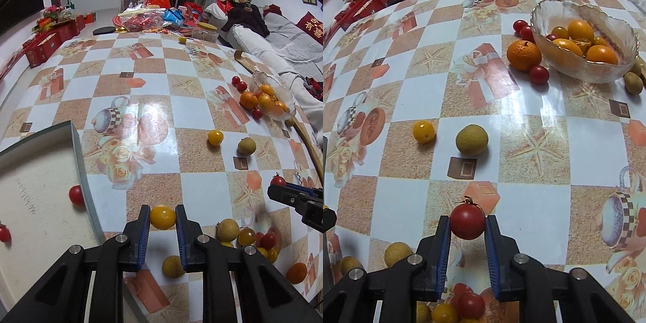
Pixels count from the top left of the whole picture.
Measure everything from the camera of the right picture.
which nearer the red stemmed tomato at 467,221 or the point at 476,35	the red stemmed tomato at 467,221
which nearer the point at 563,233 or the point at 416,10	the point at 563,233
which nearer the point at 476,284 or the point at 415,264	the point at 415,264
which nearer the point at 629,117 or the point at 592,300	the point at 592,300
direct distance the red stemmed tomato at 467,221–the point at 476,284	2.9 inches
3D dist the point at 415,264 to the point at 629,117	8.8 inches
